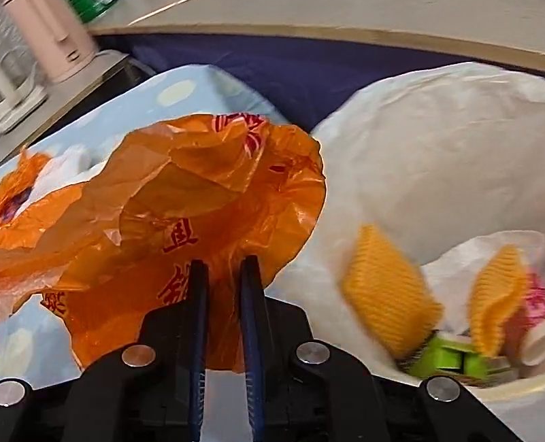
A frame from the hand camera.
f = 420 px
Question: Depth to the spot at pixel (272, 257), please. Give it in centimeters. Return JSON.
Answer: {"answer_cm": 12.3}

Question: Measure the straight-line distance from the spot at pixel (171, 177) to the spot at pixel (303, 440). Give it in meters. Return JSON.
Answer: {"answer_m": 0.073}

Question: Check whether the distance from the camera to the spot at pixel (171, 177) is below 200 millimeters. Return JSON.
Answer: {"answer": true}

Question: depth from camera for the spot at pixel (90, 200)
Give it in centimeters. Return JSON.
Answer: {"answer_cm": 11.4}

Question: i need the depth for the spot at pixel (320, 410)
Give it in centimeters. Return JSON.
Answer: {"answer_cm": 7.5}

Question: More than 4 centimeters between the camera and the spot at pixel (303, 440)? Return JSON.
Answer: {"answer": true}

